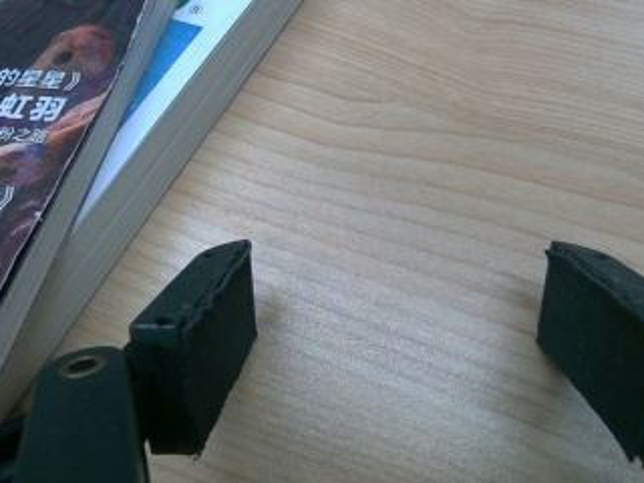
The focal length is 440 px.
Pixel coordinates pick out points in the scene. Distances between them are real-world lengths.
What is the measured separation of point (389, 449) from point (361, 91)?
101 millimetres

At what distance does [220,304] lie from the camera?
0.07 m

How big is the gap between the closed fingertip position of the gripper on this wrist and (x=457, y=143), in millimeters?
45

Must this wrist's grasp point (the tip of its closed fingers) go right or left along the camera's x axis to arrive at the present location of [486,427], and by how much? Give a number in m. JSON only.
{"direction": "right", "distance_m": 0.017}

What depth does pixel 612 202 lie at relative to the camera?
0.369ft

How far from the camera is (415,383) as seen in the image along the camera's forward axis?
98 millimetres

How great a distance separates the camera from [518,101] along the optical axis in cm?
13.0

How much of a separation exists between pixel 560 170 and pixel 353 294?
0.07 m

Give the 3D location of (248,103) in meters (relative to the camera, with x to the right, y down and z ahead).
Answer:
(-0.022, -0.043, 0.137)

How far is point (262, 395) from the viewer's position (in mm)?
99

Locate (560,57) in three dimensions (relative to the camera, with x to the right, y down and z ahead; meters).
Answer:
(0.078, -0.060, 0.136)

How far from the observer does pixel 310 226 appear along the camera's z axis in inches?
4.60

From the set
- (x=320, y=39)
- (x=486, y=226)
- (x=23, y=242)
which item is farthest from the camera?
(x=320, y=39)

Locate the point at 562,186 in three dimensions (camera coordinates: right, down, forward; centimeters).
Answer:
(6.7, -1.5, 11.6)

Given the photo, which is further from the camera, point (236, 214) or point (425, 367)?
point (236, 214)

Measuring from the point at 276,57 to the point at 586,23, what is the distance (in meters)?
0.11

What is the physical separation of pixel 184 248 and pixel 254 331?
3.1cm

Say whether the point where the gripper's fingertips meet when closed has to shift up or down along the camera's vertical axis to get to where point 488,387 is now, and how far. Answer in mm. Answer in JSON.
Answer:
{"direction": "down", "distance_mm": 24}

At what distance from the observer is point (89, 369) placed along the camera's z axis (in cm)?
6.7

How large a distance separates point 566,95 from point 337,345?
0.341 ft

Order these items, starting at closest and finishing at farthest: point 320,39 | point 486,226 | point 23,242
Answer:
point 23,242, point 486,226, point 320,39

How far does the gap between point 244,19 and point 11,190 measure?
0.250 feet

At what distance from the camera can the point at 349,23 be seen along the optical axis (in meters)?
0.15

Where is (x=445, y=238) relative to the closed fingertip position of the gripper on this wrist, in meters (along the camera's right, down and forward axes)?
(0.014, -0.009, 0.001)

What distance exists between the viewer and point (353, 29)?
14.8cm

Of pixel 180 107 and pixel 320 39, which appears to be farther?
pixel 320 39
